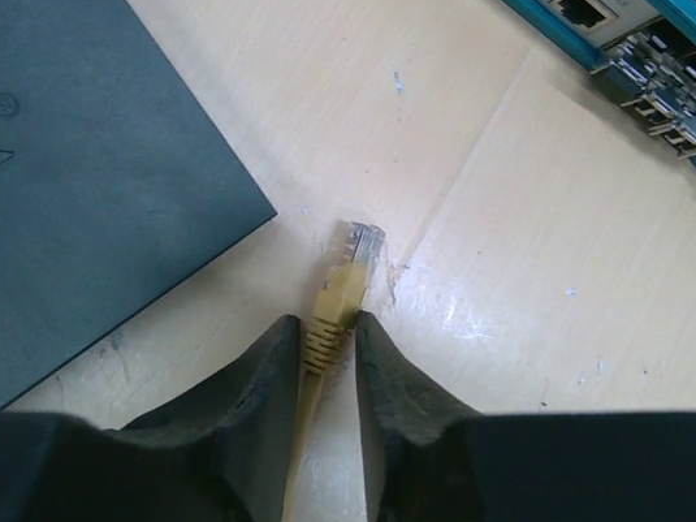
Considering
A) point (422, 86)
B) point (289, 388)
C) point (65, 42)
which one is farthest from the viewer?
point (422, 86)

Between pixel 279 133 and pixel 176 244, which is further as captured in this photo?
pixel 279 133

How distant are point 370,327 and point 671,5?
10.8cm

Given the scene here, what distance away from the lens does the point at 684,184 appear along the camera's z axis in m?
0.177

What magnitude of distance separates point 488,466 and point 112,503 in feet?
0.104

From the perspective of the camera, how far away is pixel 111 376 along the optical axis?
5.45 inches

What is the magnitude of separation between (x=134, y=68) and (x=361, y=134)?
64 millimetres

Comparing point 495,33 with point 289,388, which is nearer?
point 289,388

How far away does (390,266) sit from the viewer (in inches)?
6.08

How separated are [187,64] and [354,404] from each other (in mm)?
108

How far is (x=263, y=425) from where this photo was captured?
0.097 metres

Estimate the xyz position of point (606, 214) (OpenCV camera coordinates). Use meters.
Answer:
(0.086, -0.016, 0.170)

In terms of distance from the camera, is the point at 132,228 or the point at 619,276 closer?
the point at 132,228

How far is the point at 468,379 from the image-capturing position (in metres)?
0.162

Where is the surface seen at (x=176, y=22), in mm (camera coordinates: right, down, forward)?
(-47, -65, 138)

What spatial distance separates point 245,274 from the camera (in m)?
0.145

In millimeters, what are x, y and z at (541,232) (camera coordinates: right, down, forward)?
(62, -9, 165)

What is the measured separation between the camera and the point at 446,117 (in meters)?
0.156

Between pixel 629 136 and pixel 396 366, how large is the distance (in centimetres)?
12.5

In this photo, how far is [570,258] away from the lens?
168 millimetres

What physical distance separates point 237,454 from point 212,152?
70 mm

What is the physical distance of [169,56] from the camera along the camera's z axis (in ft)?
0.453

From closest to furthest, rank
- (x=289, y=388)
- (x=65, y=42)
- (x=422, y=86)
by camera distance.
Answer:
(x=65, y=42), (x=289, y=388), (x=422, y=86)
